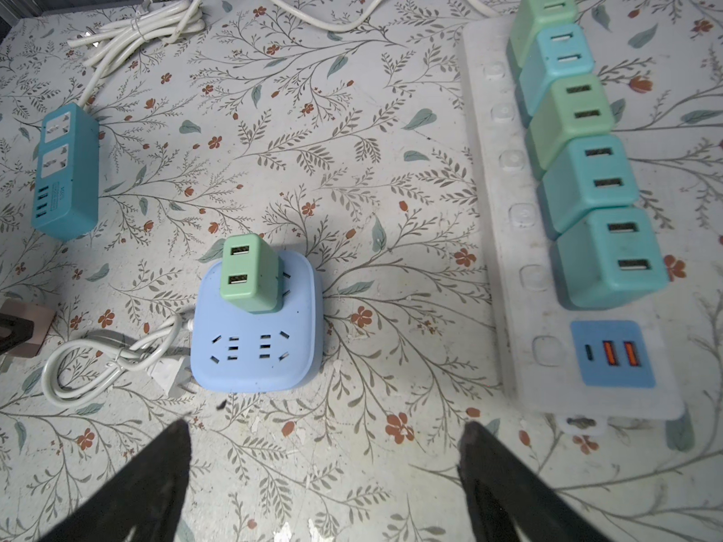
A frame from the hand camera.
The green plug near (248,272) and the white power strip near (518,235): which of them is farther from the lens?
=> The white power strip sits farther back.
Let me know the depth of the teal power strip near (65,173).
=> It's 289 mm away.
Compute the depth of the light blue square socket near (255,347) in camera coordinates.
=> Approximately 211 mm.
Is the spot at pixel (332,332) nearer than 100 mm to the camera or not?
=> no
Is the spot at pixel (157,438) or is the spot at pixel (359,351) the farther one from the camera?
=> The spot at pixel (359,351).
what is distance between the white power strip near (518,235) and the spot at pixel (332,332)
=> My estimate is 146 mm.
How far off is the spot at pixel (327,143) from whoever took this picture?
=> It's about 297 mm away.
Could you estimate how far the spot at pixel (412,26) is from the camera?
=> Depth: 332 mm.
